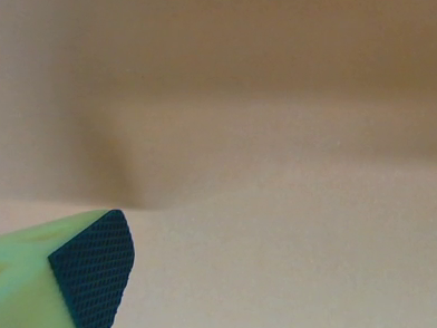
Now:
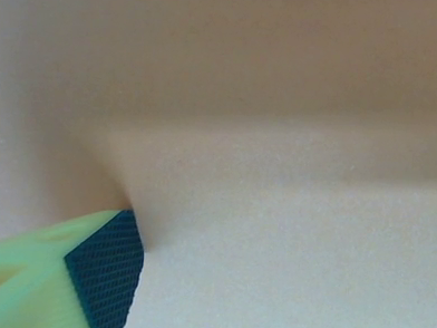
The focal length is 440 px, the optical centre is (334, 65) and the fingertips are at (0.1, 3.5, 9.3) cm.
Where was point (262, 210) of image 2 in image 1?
[256, 184]
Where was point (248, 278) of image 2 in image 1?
[242, 252]
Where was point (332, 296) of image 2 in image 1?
[322, 272]
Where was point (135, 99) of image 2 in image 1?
[142, 77]
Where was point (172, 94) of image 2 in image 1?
[175, 71]
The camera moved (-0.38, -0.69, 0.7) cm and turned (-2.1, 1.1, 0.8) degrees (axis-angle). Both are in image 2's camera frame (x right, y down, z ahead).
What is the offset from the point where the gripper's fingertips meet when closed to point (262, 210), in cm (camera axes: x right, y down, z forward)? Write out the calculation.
Match in image 1: (256, 184)
Lens distortion: small
Without the rotation = (256, 184) rotated by (2.1, -1.1, -0.8) degrees = (250, 168)
Parallax in y = 168 - 210 = -42 px
Pixels from centre = 168 - 65 = 103 px
Depth = (focal length * move down - pixels from centre * move ahead) / parallax = (440 * (-0.69) - 103 * 0.7) / (-42) = (-303.6 - 72.1) / (-42) = -375.7 / (-42) = 8.9 cm
Right of the camera = (x - centre x) * depth / focal length = (262 - 334) * 8.9 / 440 = -1.5 cm
Down from the camera = (y - centre y) * depth / focal length = (210 - 65) * 8.9 / 440 = 2.9 cm
From the fingertips = (right, down, depth) - fingertips = (-1.5, 2.9, 8.9) - (0.1, 3.5, 9.3) = (-1.6, -0.6, -0.4) cm
Between the fingers? yes
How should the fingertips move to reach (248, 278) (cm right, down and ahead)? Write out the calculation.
Match in image 1: (242, 252)
Lens distortion: small
Without the rotation = (242, 252) rotated by (2.1, -1.1, -0.8) degrees = (237, 235)
Parallax in y = 235 - 278 = -43 px
Pixels from centre = 235 - 65 = 170 px
Depth = (focal length * move down - pixels from centre * move ahead) / parallax = (440 * (-0.69) - 170 * 0.7) / (-43) = (-303.6 - 119) / (-43) = -422.6 / (-43) = 9.8 cm
Right of the camera = (x - centre x) * depth / focal length = (248 - 334) * 9.8 / 440 = -1.9 cm
Down from the camera = (y - centre y) * depth / focal length = (278 - 65) * 9.8 / 440 = 4.7 cm
From the fingertips = (right, down, depth) - fingertips = (-1.9, 4.7, 9.8) - (0.1, 3.5, 9.3) = (-2.0, 1.2, 0.5) cm
Between the fingers? maybe
